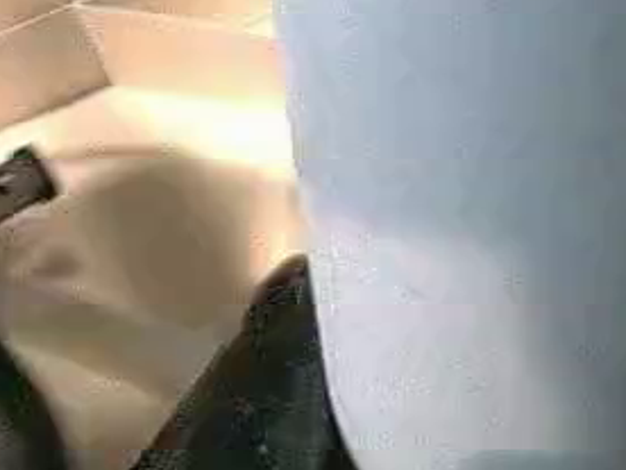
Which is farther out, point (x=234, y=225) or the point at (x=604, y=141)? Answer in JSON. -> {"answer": "point (x=234, y=225)"}
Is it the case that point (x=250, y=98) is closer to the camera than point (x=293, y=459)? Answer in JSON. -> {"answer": false}
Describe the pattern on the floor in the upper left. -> Beige tiles with thin seam lines
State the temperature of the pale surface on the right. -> Can't tell from the photo
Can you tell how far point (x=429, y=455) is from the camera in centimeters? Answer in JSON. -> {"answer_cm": 6.7}
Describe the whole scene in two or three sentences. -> A large, pale bluish-grey surface fills the right side of the view, with a dark, tapered shape beside it at the bottom. On the left is a beige tiled floor with a bright patch of light and soft shadows. A small dark object sits at the left edge, and the image is blurry overall.
